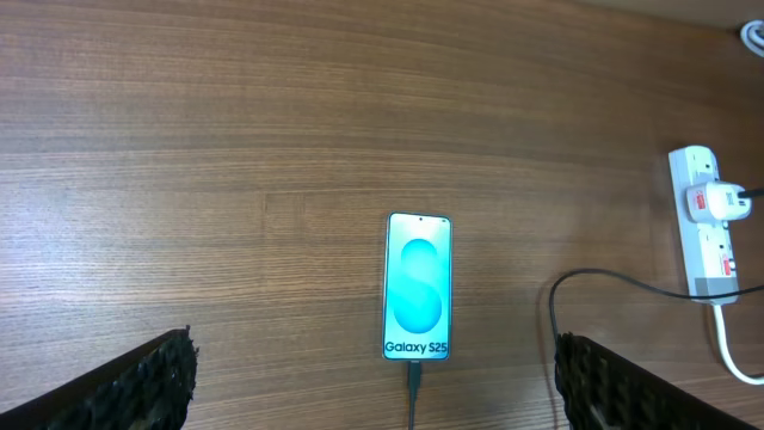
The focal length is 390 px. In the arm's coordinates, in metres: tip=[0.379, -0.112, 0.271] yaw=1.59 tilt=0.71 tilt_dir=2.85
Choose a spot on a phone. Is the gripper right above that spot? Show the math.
Phone: pixel (417, 289)
Where the gripper would land: (302, 312)
Offset right in the image ≈ 0.112 m
Offset up in the image ≈ 0.023 m
Image right, in the arm's axes = (cos(yaw), sin(yaw)) = (cos(1.59), sin(1.59)) = (-0.019, 1.000)
Image up, in the arm's axes = (-sin(yaw), cos(yaw)) = (-1.000, -0.019)
Move = offset right × image right + offset up × image up = 0.112 × (-0.019, 1.000) + 0.023 × (-1.000, -0.019) = (-0.025, 0.112) m
New position = tip + move = (0.379, -0.112) + (-0.025, 0.112) = (0.354, 0.000) m
Length of the move = √((-0.025)² + 0.112²) = 0.115 m
Lined up (within 0.02 m)? 0.115 ≥ 0.02, so no
